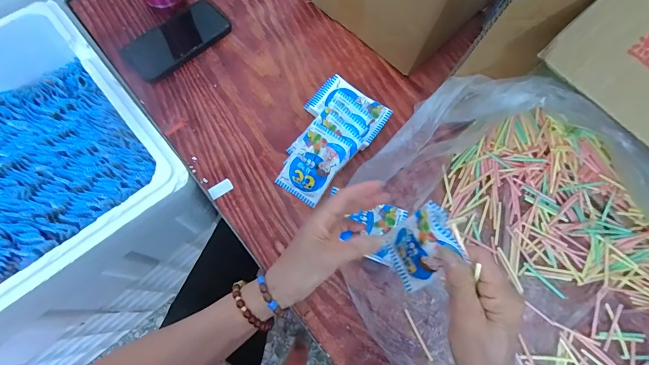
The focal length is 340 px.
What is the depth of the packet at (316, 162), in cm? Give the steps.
Edges: (335, 132), (290, 192)
Real size: about 10.5 cm
Size in the image = sqrt((335 - 290)^2 + (192 - 132)^2) = 75 px
Distance = focal length * real size / size in the image = 340 * 10.5 / 75 = 47.6 cm
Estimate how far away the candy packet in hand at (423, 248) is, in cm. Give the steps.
Edges: (392, 266), (455, 227)
Real size: about 7.5 cm
Size in the image = sqrt((455 - 392)^2 + (266 - 227)^2) = 74 px
Distance = focal length * real size / size in the image = 340 * 7.5 / 74 = 34.5 cm
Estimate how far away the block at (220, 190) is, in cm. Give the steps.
Edges: (210, 196), (231, 182)
Real size: about 3.6 cm
Size in the image = sqrt((231 - 210)^2 + (196 - 182)^2) = 25 px
Distance = focal length * real size / size in the image = 340 * 3.6 / 25 = 49.0 cm
